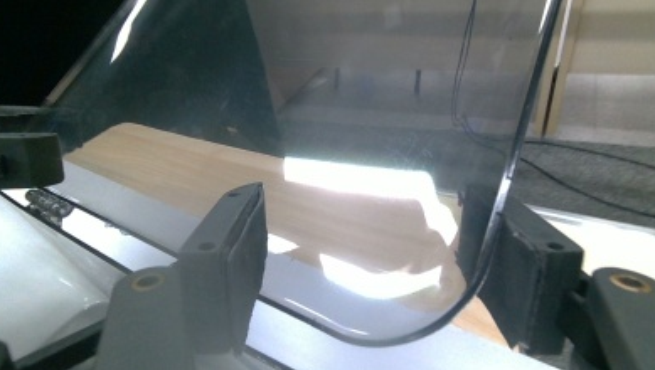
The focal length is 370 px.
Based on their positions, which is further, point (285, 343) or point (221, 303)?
point (285, 343)

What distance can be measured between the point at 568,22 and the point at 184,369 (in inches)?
49.30

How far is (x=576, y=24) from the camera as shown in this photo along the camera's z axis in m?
0.985

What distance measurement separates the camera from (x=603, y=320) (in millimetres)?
58

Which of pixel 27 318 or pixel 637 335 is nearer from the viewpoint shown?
pixel 637 335

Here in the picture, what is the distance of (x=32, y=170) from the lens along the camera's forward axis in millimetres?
157

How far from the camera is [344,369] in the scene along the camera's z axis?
17.1 cm

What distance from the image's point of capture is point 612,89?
52.85 inches

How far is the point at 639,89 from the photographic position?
51.32 inches

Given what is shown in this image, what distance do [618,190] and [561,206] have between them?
0.171 meters

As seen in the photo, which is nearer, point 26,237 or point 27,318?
point 26,237

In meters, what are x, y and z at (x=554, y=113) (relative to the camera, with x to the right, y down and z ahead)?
(0.745, -0.235, 1.184)

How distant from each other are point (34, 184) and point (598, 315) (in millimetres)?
200

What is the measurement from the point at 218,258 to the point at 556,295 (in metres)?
0.064

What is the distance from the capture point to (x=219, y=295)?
0.223ft

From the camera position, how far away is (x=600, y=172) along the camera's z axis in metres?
1.094

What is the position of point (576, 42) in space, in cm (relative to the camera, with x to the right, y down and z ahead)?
(70.0, -40.0, 101.3)
